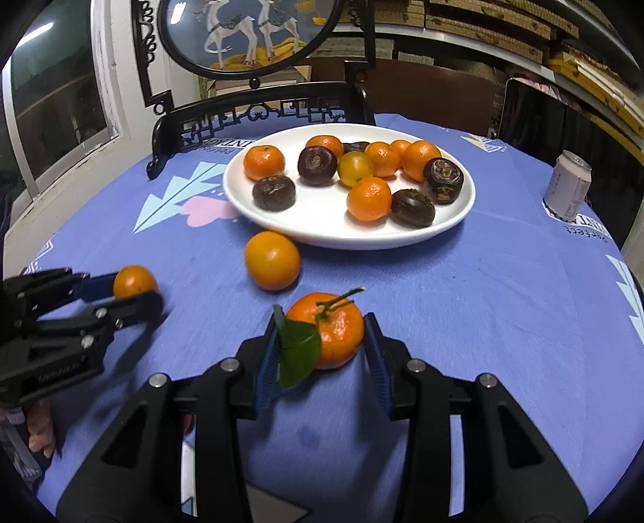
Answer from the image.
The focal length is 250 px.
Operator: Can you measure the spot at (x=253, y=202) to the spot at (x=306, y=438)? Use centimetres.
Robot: Approximately 19.0 centimetres.
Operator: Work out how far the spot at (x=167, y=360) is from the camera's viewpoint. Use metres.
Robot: Approximately 0.126 metres.
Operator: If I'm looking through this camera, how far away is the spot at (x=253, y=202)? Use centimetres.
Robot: Approximately 21.6 centimetres.
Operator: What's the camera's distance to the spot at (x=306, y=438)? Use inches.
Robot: Approximately 3.9 inches.
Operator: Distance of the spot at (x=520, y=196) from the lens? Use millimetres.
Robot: Approximately 255 millimetres.
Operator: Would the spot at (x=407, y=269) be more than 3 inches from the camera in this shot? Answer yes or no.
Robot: Yes.
